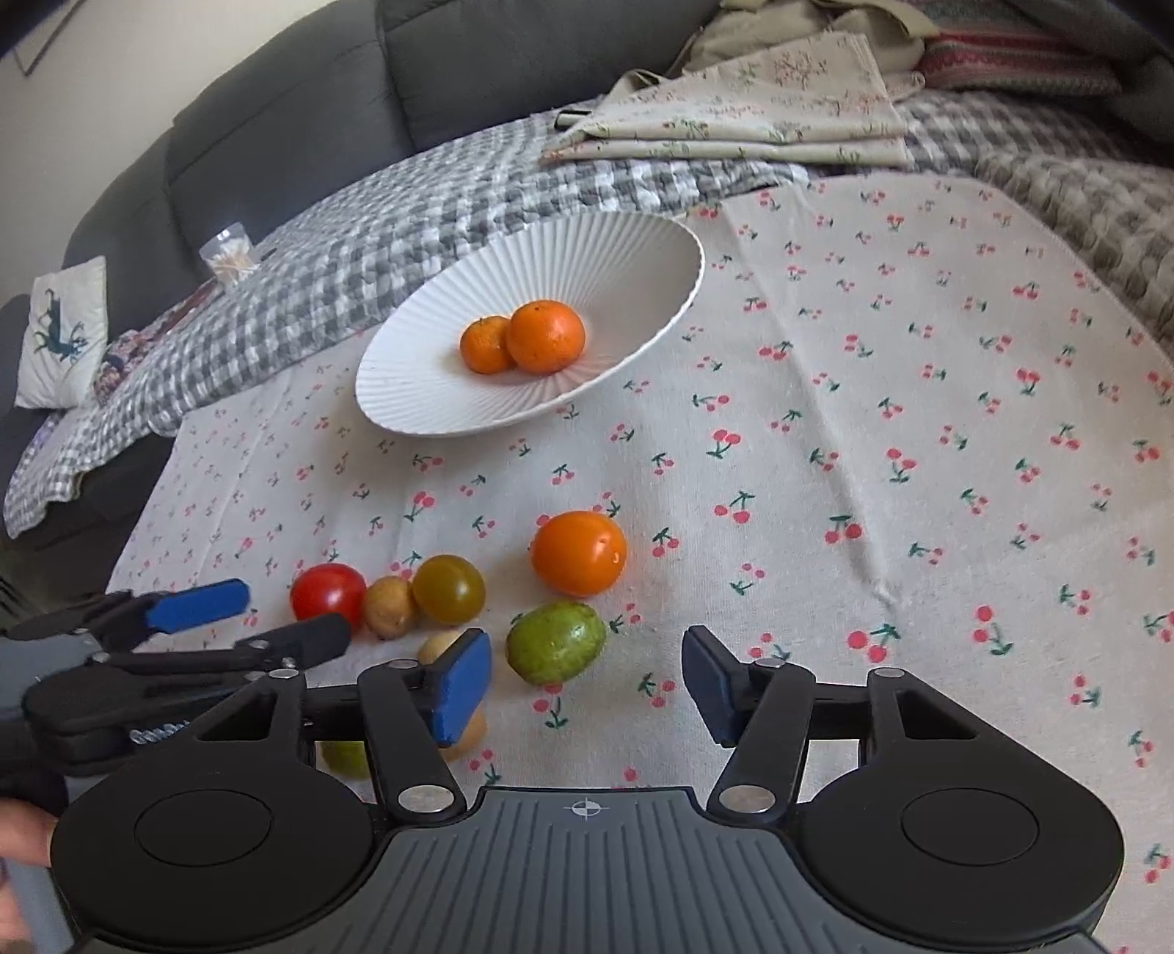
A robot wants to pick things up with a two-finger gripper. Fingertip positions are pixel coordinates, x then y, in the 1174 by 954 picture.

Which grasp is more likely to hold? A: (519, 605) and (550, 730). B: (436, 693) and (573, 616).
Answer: A

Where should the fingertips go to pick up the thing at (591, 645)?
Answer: [[504, 667], [624, 628]]

